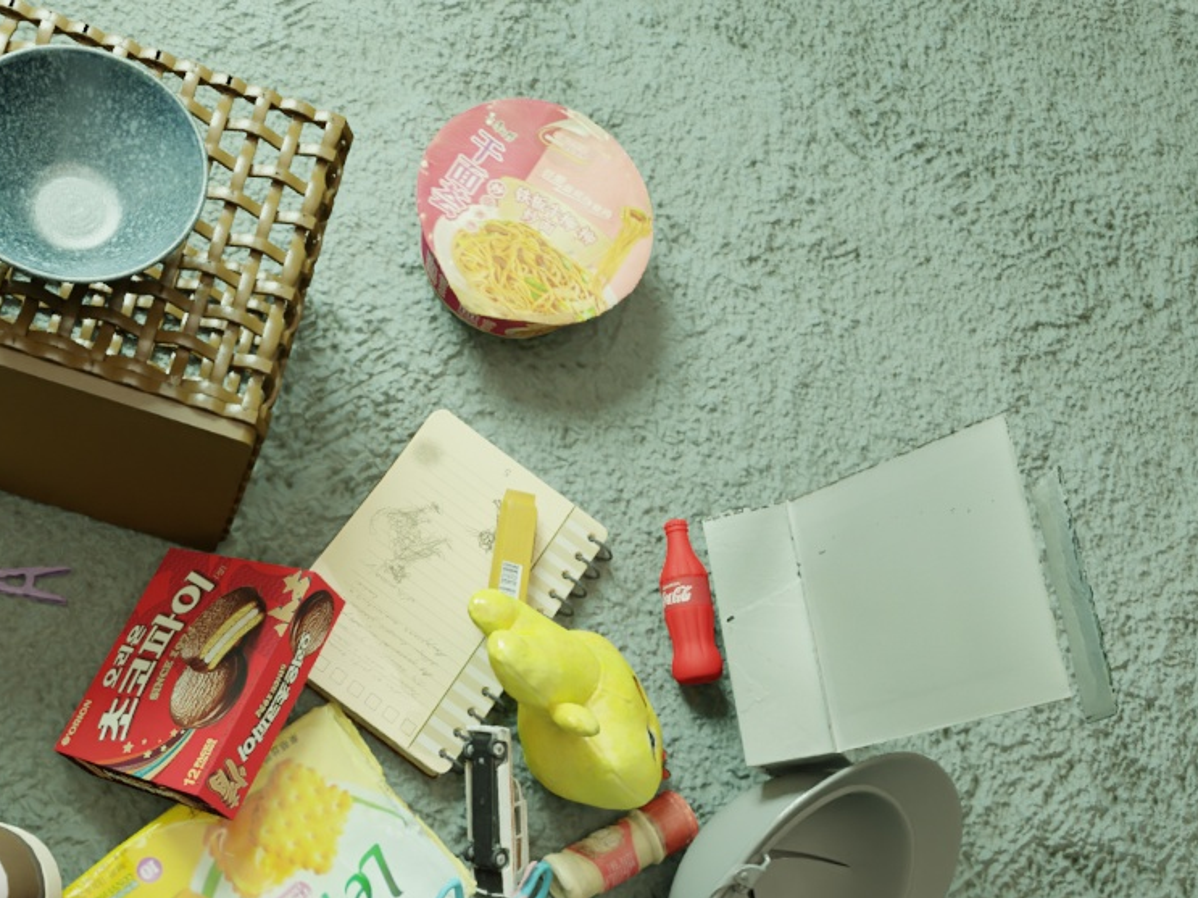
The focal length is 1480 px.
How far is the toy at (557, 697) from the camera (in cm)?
96.2
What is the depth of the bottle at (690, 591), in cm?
106.7
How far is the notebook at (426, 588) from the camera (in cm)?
102.9
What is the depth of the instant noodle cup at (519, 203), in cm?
109.1
